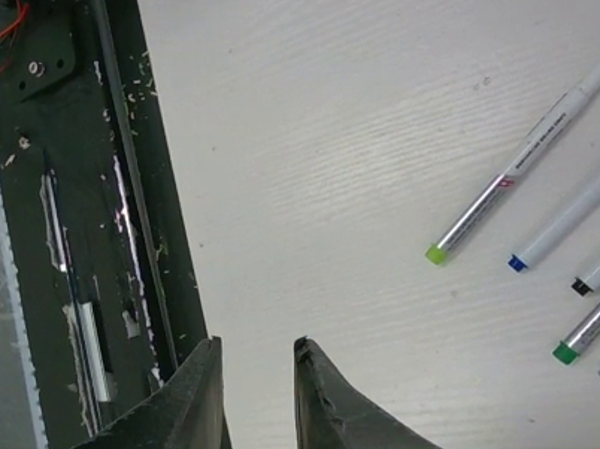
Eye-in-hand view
The forward offset of the bare pens located at 521,161 from the gripper's fingertips along the gripper's pointing direction is 131 millimetres.
In the left-right direction, the bare pens located at 521,161 are displaced from the claw by 121 millimetres to the right.
